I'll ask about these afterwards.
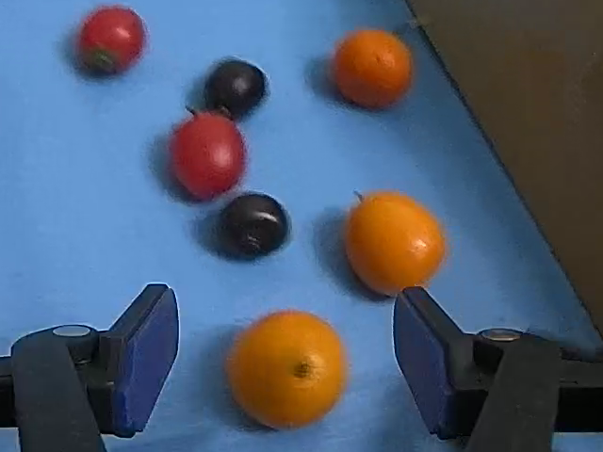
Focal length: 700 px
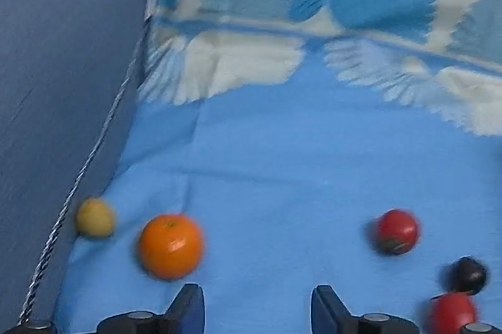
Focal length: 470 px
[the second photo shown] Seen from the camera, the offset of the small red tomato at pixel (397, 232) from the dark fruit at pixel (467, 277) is 4.7 centimetres left, 3.1 centimetres up and 1.6 centimetres forward.
